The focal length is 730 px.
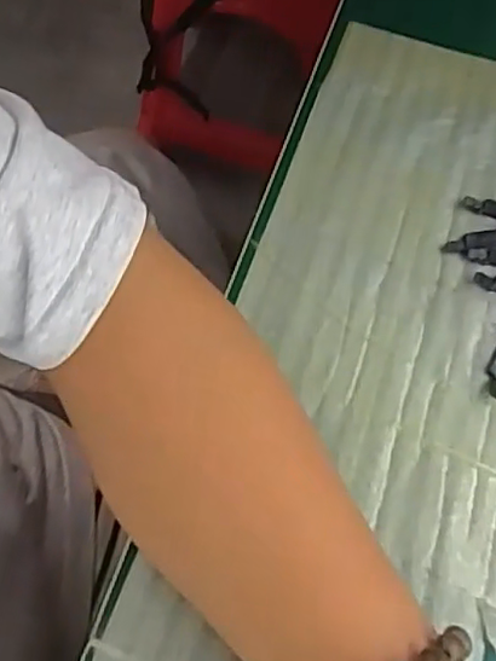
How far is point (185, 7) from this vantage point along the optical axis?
2.948ft

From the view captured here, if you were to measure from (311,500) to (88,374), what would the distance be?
87 millimetres

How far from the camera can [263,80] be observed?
1168 mm

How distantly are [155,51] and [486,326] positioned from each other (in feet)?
2.649

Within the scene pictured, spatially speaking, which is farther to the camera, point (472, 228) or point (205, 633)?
point (472, 228)

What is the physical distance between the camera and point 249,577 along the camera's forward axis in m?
0.260

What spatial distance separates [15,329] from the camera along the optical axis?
0.913 feet

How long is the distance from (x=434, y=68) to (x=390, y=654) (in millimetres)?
277

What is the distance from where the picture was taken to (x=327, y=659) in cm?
24.3

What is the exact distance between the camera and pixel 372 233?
0.350 m

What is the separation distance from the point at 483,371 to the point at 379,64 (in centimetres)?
16.7

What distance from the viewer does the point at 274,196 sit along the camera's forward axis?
35.6 centimetres

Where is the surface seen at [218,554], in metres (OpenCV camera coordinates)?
(-0.011, 0.071, 0.267)

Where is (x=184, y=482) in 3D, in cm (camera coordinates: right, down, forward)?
(-2.3, 4.9, 26.8)

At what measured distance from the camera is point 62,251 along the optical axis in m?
0.256

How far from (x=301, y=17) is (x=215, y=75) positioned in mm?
411

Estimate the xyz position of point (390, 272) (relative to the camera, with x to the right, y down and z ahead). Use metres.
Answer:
(0.064, -0.030, 0.344)

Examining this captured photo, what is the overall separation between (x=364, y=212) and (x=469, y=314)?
65 mm

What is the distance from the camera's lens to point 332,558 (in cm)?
24.9
